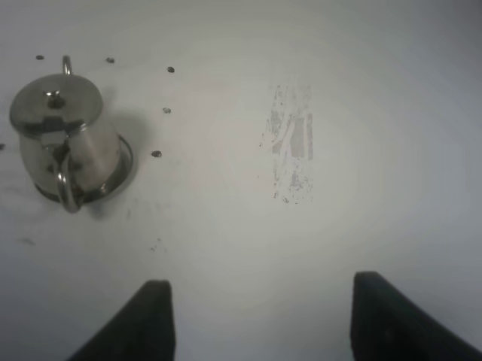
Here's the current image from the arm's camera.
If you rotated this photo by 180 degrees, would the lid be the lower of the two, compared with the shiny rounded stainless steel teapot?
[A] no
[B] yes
B
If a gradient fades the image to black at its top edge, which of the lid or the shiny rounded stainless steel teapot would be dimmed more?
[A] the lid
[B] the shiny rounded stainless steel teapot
A
